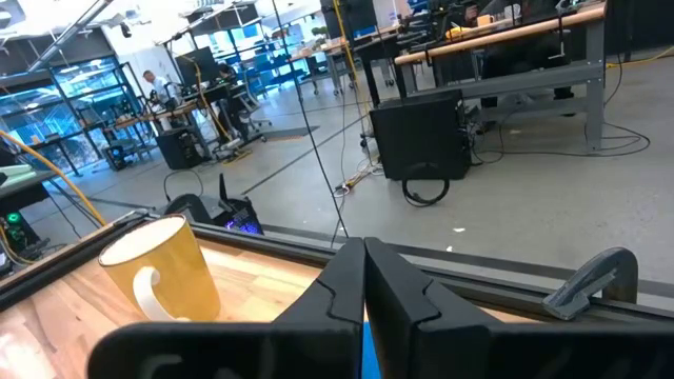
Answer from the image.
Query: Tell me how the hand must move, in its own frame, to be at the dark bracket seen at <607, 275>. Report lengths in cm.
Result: 21.0 to the right / 10.4 down / 13.6 forward
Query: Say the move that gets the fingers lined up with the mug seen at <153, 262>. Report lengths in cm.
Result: 19.4 to the left / 13.3 down
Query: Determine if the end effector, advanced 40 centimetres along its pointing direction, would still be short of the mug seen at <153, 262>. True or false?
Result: False
